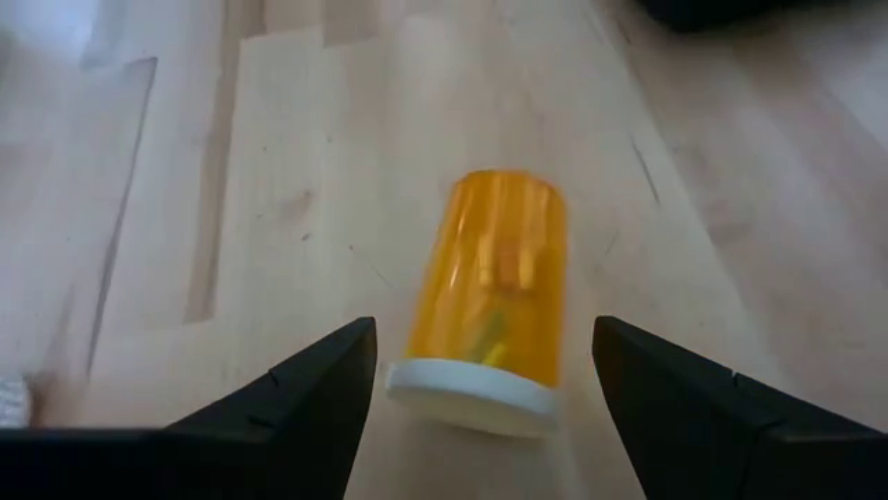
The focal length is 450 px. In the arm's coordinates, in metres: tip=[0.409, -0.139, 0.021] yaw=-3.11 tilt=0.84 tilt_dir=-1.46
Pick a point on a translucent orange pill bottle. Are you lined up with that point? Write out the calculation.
Translucent orange pill bottle: pixel (489, 292)
Where the gripper would land if lowered straight down: (489, 332)
Offset right in the image ≈ 0.000 m
Offset up in the image ≈ 0.007 m
Image right, in the arm's axes = (cos(yaw), sin(yaw)) = (cos(-3.11), sin(-3.11)) = (-1.000, -0.032)
Image up, in the arm's axes = (-sin(yaw), cos(yaw)) = (0.032, -1.000)
Move = offset right * image right + offset up * image up = 0.000 * (-1.000, -0.032) + 0.007 * (0.032, -1.000) = (0.000, -0.007) m
Target = tip + move = (0.409, -0.139) + (0.000, -0.007) = (0.409, -0.146) m
Length of the move = sqrt(0.000^2 + (-0.007)^2) = 0.007 m
Lined up (within 0.02 m)? 0.007 < 0.02, so yes
